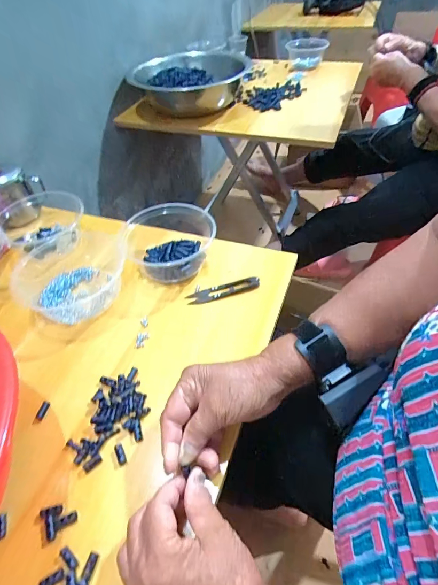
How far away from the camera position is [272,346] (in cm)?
32.6

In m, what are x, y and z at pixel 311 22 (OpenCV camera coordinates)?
(0.408, -1.195, 1.501)

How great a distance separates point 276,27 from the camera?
1472 millimetres

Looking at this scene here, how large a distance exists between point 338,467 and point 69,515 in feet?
0.80

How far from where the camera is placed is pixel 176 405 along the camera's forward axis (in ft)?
1.00

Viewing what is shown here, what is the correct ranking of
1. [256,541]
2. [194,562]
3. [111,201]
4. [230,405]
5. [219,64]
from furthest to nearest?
[111,201] > [219,64] > [256,541] > [230,405] > [194,562]

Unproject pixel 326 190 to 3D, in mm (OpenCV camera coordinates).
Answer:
(477, -453, 1502)

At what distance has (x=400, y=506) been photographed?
8.20 inches

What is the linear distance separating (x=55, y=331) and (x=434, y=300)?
42.9 cm

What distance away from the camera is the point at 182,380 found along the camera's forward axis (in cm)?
31.2

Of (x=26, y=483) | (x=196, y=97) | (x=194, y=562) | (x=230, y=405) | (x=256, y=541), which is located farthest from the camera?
(x=196, y=97)

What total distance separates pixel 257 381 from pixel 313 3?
1.96 meters

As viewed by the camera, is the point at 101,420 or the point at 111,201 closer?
the point at 101,420

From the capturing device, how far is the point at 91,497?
1.033ft

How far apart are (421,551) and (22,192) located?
0.68 m

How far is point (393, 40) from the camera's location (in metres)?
0.83

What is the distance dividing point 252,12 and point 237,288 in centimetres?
179.7

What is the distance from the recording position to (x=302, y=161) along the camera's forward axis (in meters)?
1.35

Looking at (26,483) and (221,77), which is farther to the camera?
(221,77)

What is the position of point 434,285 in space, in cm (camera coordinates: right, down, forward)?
(18.7, -0.6, 29.4)

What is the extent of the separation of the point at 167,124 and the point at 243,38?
17.70 inches

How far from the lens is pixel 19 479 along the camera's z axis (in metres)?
0.34

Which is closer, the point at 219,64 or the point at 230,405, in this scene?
the point at 230,405
